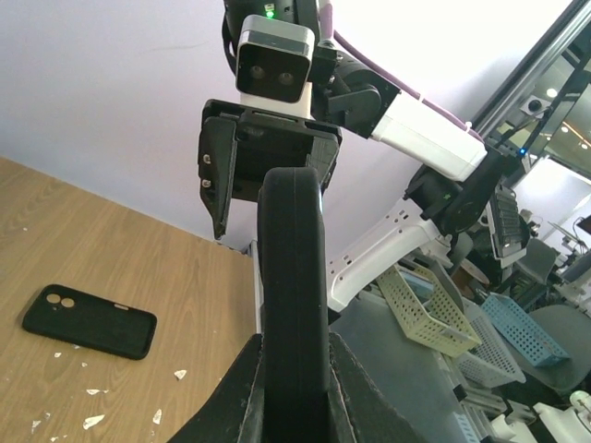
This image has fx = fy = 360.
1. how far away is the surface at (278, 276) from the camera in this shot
Maybe 6.8 cm.
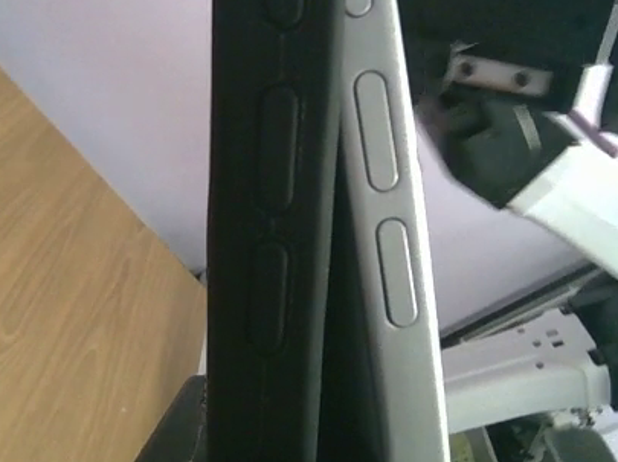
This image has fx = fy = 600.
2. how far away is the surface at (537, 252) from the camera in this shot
Maybe 81.6 cm.
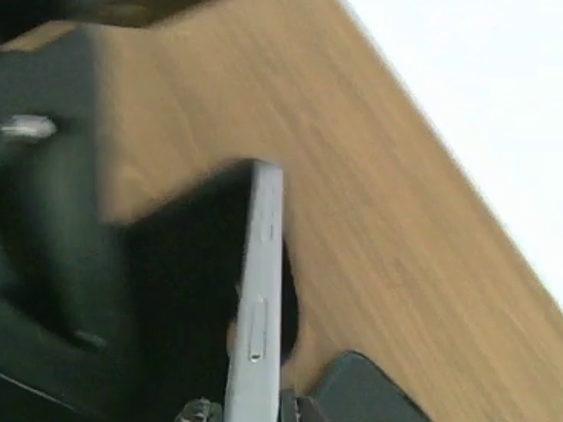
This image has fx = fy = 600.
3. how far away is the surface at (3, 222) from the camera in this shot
Maybe 12.2 cm.
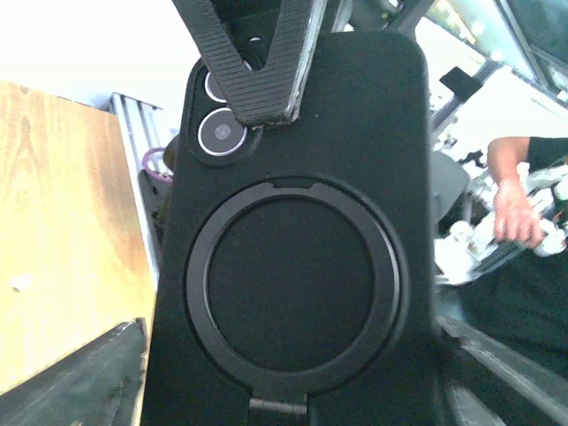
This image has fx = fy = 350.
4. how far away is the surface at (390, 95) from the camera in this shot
Maybe 9.4 cm.
